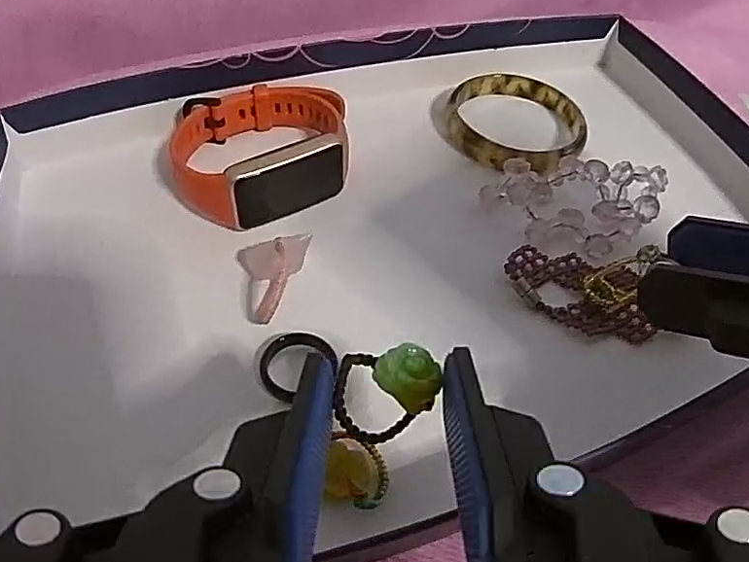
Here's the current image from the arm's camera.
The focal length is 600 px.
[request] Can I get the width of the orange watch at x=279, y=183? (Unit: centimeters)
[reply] 6.2 centimeters
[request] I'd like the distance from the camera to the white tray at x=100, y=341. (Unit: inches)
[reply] 6.6 inches
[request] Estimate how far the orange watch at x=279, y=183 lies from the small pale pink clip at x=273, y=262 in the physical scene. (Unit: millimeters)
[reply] 26 millimeters
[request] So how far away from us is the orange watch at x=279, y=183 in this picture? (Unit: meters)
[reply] 0.197 meters
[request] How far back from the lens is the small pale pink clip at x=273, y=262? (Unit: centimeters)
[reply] 19.1 centimeters
